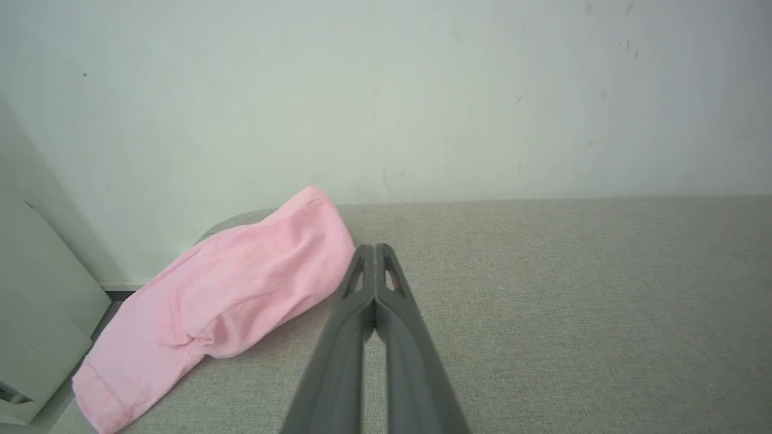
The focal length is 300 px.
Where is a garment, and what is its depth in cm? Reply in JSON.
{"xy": [266, 267], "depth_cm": 25.3}
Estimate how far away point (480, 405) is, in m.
0.204
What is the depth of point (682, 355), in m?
0.218
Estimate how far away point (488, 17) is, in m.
0.444
